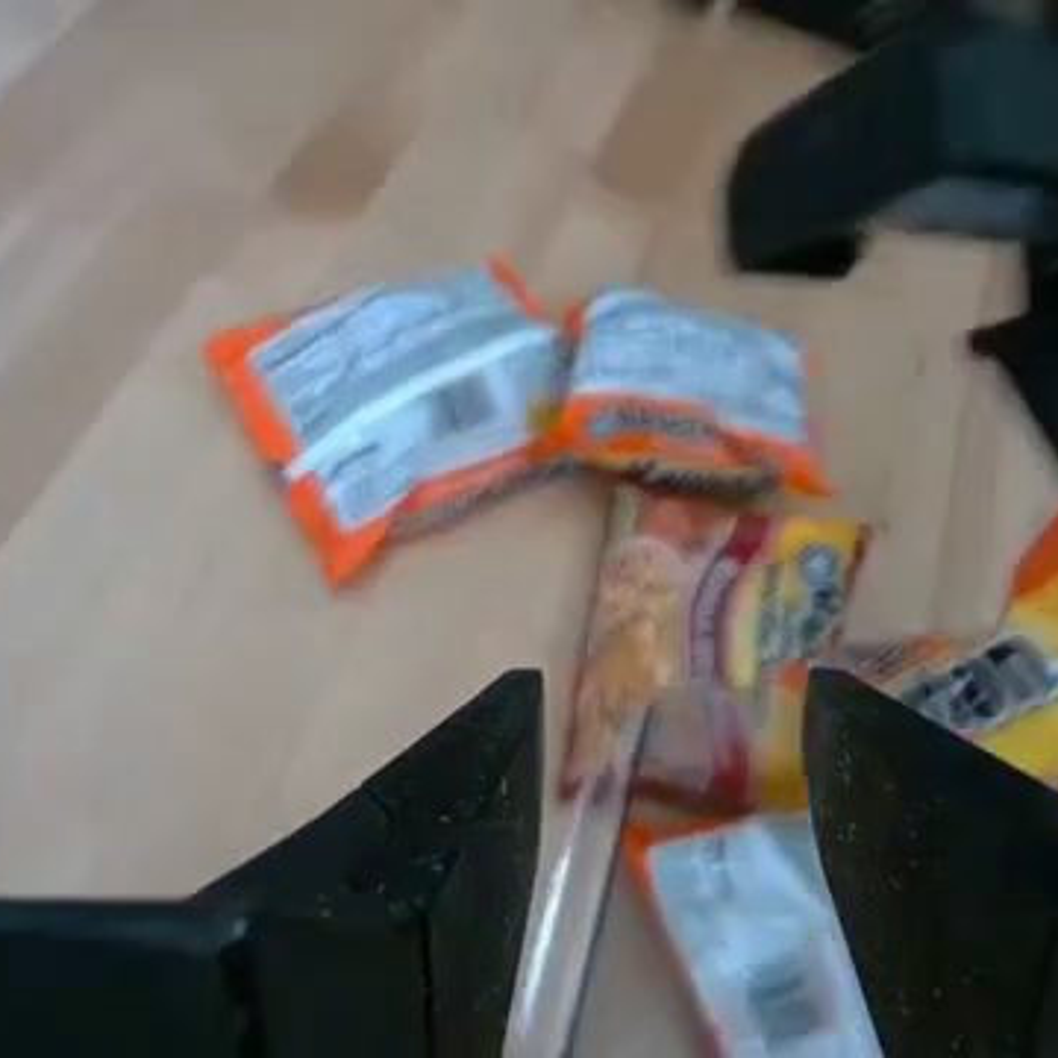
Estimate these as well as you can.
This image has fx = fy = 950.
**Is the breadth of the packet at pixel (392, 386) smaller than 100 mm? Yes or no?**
no

